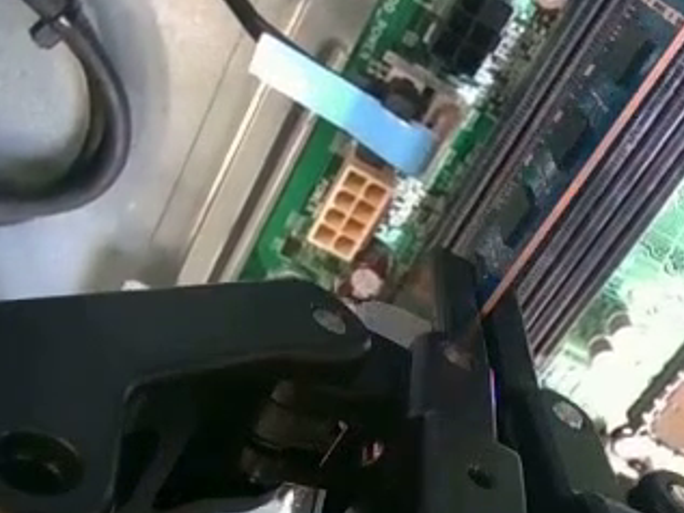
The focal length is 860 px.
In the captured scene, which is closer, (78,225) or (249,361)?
(249,361)

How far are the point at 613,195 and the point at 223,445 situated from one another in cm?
9.8

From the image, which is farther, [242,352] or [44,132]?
[44,132]

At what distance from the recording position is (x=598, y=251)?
0.171 metres

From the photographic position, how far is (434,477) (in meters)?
0.086

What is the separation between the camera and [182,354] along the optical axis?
3.60 inches

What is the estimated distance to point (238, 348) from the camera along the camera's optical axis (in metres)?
0.097

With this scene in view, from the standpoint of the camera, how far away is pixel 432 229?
17.4 cm

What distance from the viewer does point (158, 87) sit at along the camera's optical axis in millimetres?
188

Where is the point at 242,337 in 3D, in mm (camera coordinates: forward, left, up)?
(100, 11, -9)

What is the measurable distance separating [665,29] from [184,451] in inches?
4.35

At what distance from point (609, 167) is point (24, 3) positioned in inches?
4.51

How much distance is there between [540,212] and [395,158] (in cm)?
3.3

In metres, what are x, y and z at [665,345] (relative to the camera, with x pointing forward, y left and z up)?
(0.185, -0.073, -0.020)

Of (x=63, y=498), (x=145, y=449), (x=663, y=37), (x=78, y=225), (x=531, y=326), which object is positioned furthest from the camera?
(x=78, y=225)

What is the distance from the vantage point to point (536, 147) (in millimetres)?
164

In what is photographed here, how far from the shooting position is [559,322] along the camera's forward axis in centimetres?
17.9

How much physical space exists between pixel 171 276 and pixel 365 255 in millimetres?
54

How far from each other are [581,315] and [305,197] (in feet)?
0.211

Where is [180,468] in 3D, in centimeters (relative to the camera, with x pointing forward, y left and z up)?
(10.1, 1.9, -2.5)

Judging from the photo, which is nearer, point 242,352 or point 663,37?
point 242,352

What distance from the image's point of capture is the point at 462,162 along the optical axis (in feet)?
0.550

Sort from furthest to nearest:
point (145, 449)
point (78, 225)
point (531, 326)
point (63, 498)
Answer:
1. point (78, 225)
2. point (531, 326)
3. point (145, 449)
4. point (63, 498)
